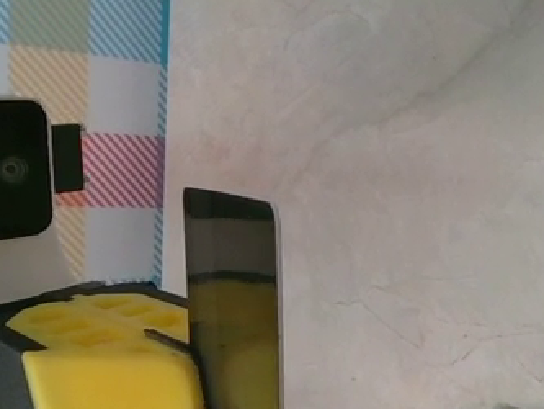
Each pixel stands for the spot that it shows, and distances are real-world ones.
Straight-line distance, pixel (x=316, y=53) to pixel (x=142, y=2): 374 mm.
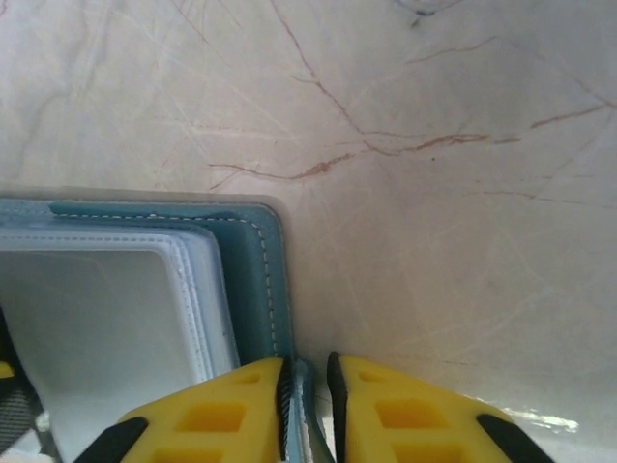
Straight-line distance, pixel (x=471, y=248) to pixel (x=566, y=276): 17 mm.
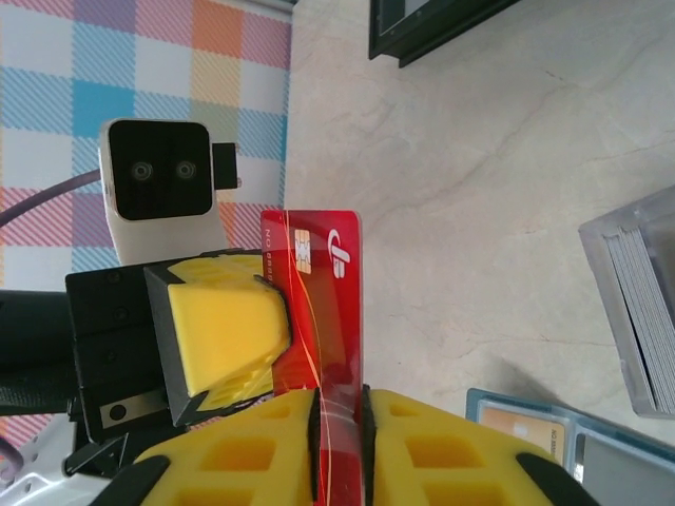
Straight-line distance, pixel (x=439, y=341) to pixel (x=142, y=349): 295 mm.
